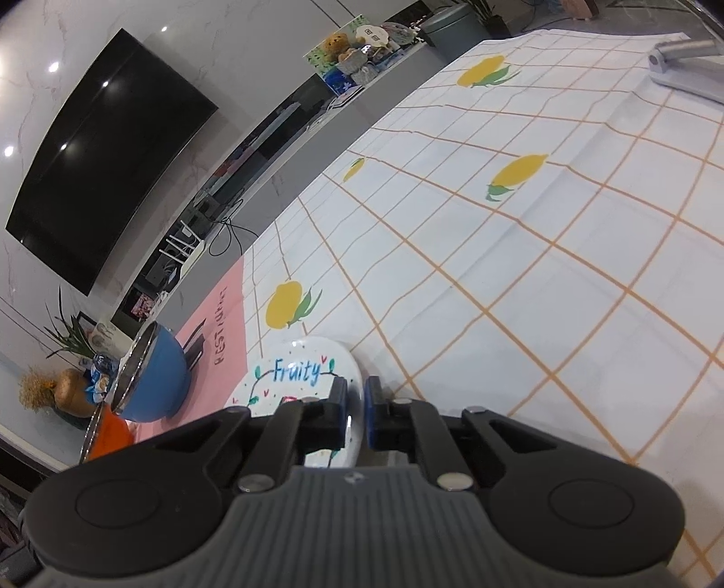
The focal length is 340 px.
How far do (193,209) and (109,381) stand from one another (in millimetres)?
1120

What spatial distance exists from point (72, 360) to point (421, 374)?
7.782 feet

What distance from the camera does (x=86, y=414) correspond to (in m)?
1.531

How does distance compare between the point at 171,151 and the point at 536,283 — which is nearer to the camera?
the point at 536,283

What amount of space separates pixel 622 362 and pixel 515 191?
0.412 ft

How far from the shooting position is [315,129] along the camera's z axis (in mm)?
1286

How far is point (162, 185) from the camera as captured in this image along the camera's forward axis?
1.349 metres

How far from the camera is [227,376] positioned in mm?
291

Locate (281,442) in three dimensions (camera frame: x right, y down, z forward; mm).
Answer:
(-18, 33, 71)

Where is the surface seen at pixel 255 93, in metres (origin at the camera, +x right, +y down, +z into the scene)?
(-0.464, -0.948, 1.269)

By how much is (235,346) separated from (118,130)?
1.428 m

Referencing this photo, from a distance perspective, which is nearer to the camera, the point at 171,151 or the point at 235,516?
the point at 235,516

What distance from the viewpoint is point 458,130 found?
0.271 meters

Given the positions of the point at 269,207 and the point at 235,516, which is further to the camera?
the point at 269,207

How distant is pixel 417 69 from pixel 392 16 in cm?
41.5

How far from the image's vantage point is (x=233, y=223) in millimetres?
1336

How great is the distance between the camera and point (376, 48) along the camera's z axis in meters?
1.193

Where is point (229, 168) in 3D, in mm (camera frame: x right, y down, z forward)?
(-612, -636, 1434)

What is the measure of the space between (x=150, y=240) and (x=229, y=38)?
1.067m

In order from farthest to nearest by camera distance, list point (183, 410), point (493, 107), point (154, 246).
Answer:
point (154, 246) > point (183, 410) > point (493, 107)

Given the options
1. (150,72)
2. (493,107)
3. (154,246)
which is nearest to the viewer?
(493,107)

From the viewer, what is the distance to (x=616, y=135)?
5.68 inches

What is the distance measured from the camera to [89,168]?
42.62 inches
